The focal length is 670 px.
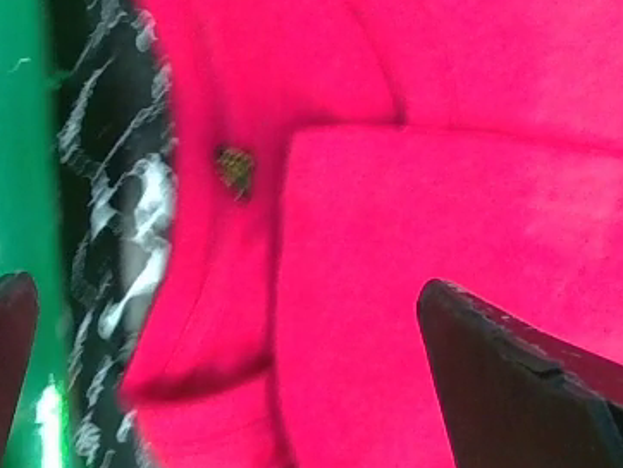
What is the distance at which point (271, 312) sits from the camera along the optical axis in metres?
0.220

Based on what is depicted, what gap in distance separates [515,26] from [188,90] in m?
0.108

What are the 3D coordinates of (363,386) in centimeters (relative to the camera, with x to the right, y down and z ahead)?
(1.7, 5.0, 22.6)

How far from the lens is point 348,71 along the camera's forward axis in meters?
0.214

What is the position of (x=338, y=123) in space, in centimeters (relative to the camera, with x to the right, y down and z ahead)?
(0.8, -3.6, 21.7)

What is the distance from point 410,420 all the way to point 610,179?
4.13 inches

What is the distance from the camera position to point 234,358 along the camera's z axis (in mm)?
220

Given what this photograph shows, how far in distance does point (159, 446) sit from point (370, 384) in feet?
0.235

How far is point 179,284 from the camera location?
0.210m

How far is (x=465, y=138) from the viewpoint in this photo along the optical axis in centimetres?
22.3

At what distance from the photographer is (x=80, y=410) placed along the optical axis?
22.0 centimetres

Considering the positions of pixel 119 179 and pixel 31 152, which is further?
pixel 119 179

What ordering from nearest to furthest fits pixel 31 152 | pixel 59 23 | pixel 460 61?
pixel 31 152, pixel 59 23, pixel 460 61

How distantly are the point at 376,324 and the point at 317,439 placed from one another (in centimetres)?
4.2

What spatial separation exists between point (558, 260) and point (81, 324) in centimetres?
16.1

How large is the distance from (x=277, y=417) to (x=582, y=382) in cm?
14.0

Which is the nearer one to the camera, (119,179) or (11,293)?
(11,293)

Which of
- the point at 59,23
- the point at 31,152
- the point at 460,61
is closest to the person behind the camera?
the point at 31,152

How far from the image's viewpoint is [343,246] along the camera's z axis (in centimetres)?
21.9

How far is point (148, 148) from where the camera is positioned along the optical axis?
0.209 metres

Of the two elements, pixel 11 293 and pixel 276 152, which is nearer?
pixel 11 293

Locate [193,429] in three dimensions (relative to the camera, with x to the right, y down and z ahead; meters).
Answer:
(-0.038, 0.063, 0.215)

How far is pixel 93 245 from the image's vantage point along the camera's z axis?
21.1cm
